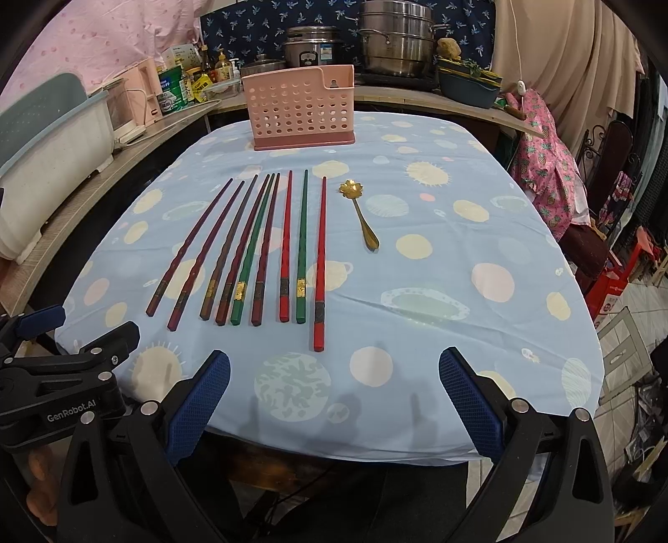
Find which of the gold spoon at x=370, y=239 and the dark basin at x=470, y=86 lies farther from the camera. Answer in a sentence. Answer: I think the dark basin.
What depth would a depth sensor at the camera report for the blue dotted tablecloth at x=459, y=251? Tell me briefly. Answer: 0.235 m, roughly.
Report the depth value at the spot at pixel x=421, y=133. Answer in a sentence. Answer: The spot at pixel x=421, y=133 sits about 0.451 m away.
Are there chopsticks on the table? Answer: Yes, several chopsticks are laid out on the table.
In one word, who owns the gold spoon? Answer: Unknown
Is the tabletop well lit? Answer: Yes, the tabletop is brightly and fairly evenly lit.
Find which of the spot at pixel x=130, y=391 and the pink perforated utensil holder at x=301, y=107 lies farther from the camera. Answer in a sentence. Answer: The pink perforated utensil holder at x=301, y=107 is more distant.
